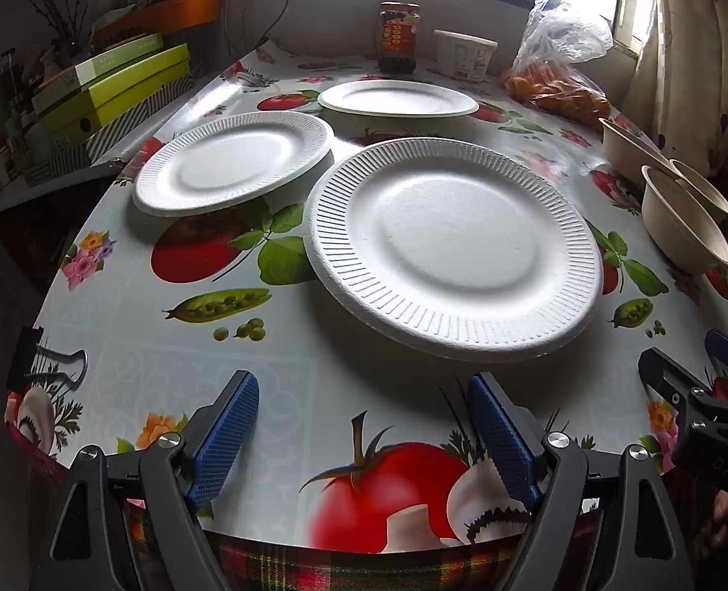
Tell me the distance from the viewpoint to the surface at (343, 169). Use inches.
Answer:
7.3
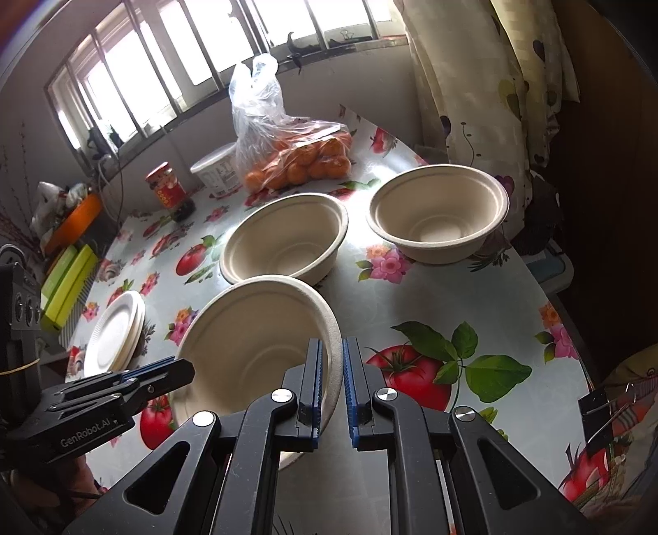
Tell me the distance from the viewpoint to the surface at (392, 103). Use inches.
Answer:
20.9
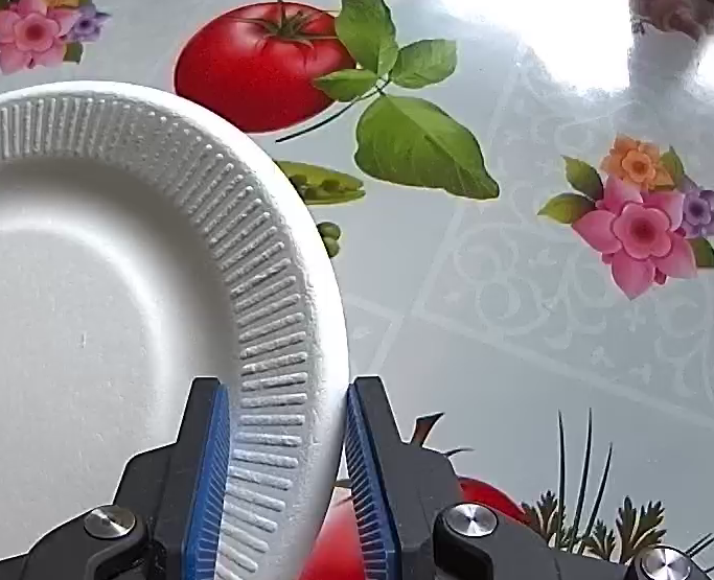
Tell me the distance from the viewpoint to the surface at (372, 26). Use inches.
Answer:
8.9
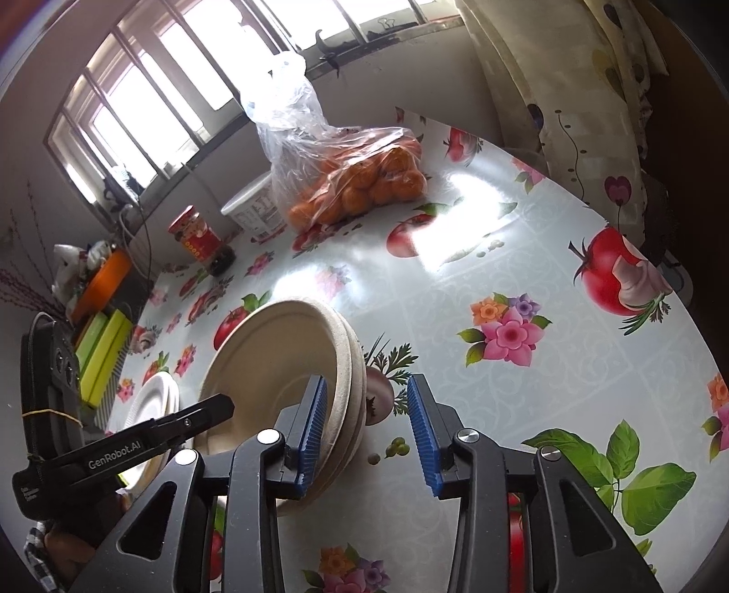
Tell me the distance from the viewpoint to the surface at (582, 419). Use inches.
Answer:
4.0
